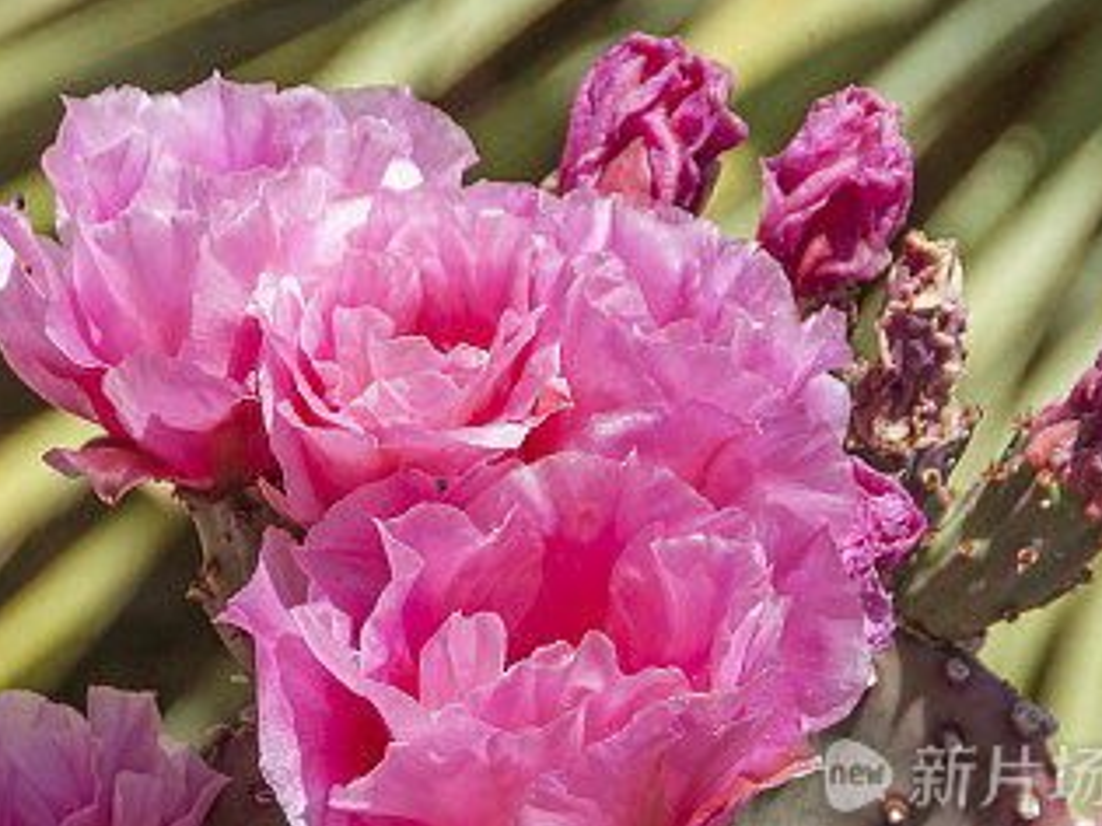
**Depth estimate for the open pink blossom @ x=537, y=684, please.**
roughly 57.9 cm

